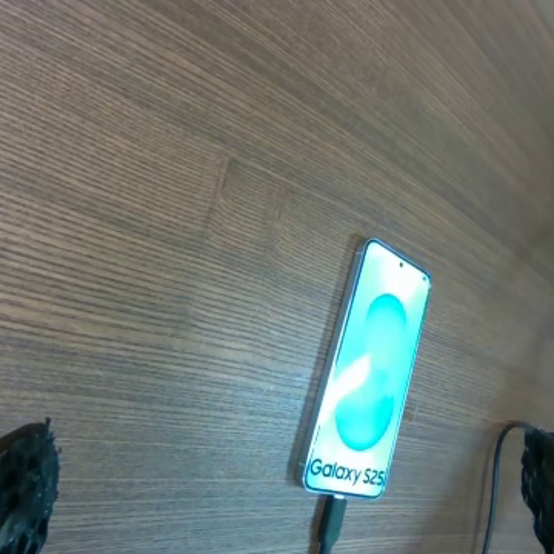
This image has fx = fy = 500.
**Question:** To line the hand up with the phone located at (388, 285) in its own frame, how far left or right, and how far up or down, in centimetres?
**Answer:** 5.5cm to the right, then 6.7cm down

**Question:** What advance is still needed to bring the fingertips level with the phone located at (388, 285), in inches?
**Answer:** approx. 8.0in

